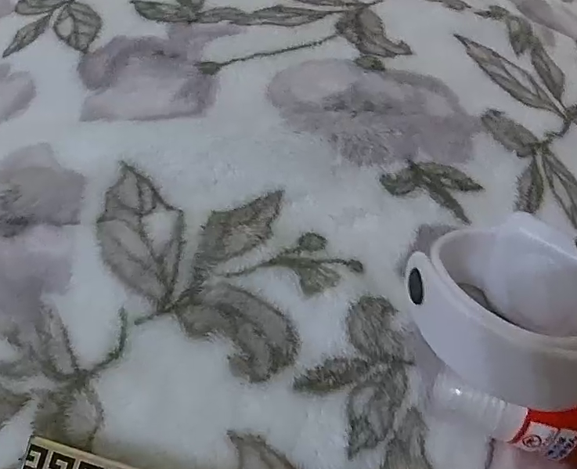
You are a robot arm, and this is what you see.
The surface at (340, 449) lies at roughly 114mm from the camera.
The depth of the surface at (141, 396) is 114mm.
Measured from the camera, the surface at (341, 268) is 137mm away.
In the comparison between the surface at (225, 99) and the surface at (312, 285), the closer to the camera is the surface at (312, 285).
